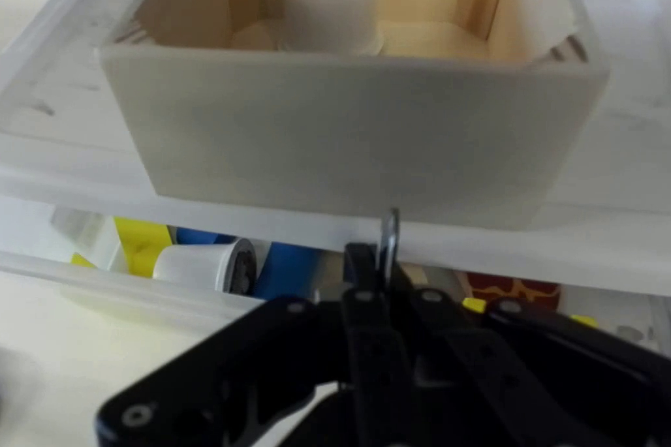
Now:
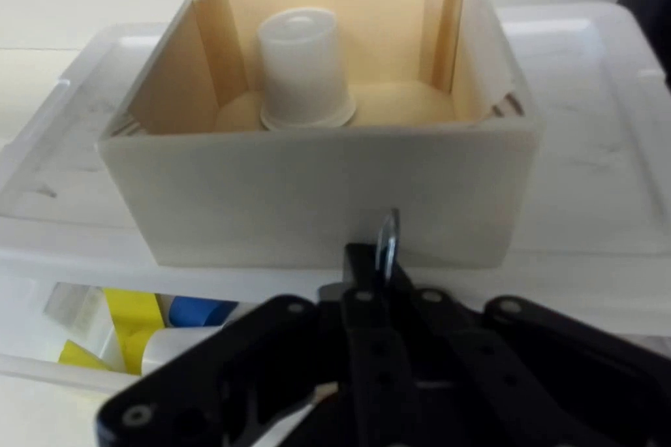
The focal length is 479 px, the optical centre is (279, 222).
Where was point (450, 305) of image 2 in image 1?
on the gripper
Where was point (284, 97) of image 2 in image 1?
[308, 23]
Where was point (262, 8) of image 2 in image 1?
out of view
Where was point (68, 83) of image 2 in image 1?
out of view
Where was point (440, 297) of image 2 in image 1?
on the gripper
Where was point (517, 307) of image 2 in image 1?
on the gripper
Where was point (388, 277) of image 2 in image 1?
on the gripper
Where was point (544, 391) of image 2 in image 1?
on the gripper
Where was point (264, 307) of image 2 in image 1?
on the gripper
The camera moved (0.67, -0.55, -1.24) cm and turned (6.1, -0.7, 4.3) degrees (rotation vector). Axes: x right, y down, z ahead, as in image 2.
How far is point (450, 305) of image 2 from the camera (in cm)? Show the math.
Match in image 1: it moves with the camera, so can't triangulate
Depth: about 12.4 cm
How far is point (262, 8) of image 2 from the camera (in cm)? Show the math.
Match in image 1: out of view, so can't triangulate
Depth: about 24.1 cm
